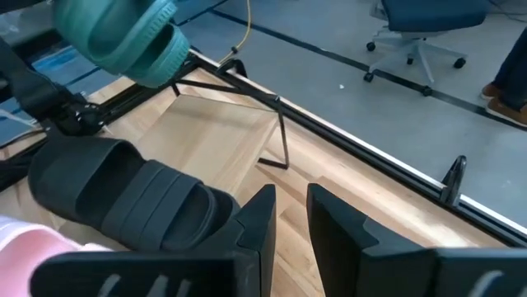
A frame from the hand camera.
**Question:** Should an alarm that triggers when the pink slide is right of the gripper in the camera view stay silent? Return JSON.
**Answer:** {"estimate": "yes"}

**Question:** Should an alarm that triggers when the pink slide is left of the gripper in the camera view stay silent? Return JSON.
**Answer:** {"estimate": "no"}

